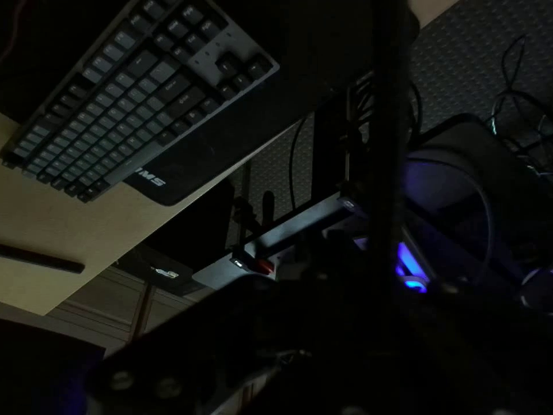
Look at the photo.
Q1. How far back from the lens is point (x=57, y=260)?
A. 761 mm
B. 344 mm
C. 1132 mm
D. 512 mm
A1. A.

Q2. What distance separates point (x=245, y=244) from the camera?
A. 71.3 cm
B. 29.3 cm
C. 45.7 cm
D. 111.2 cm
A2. A.

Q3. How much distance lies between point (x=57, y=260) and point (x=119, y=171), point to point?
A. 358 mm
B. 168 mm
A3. A.

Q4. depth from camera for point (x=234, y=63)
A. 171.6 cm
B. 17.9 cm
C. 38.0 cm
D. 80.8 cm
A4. C.

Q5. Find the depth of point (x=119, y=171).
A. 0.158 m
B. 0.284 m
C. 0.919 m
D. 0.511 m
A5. D.

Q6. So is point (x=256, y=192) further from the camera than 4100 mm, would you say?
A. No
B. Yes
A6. A.

